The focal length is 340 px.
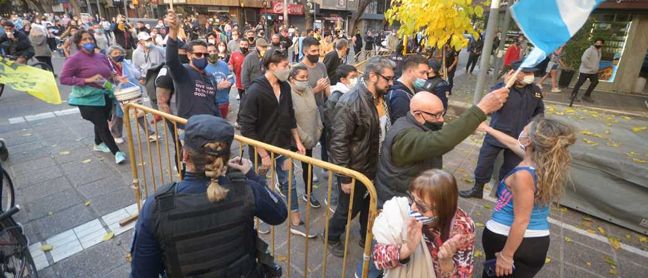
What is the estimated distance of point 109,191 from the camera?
433cm

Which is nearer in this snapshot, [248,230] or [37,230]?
[248,230]

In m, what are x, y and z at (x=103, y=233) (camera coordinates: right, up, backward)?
(-2.30, -0.99, -3.50)

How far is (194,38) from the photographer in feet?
56.2

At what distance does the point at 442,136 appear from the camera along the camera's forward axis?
2.11 meters

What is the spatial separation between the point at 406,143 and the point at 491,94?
0.60m

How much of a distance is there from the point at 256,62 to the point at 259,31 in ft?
55.3

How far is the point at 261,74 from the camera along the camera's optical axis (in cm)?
619

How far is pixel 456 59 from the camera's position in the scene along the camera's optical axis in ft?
35.7

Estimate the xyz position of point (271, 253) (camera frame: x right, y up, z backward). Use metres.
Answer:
(-0.49, -1.08, -3.18)

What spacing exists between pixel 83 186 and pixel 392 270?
438 cm

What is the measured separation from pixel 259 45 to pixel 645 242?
6.20 meters

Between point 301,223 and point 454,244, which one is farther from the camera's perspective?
point 301,223

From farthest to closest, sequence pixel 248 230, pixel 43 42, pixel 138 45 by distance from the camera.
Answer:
pixel 43 42
pixel 138 45
pixel 248 230

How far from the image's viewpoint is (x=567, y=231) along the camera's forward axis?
150 inches

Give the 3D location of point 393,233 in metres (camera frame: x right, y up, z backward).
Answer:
(0.37, -0.51, -1.81)

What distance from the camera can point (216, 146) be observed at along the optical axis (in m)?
1.51

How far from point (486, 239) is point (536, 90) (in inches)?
103

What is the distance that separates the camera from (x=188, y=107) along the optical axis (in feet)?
13.0

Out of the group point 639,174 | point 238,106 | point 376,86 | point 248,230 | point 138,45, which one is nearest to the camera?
point 248,230

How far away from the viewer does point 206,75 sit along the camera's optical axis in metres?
4.16

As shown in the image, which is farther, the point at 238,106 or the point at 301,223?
the point at 238,106

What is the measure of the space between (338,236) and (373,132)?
111 centimetres
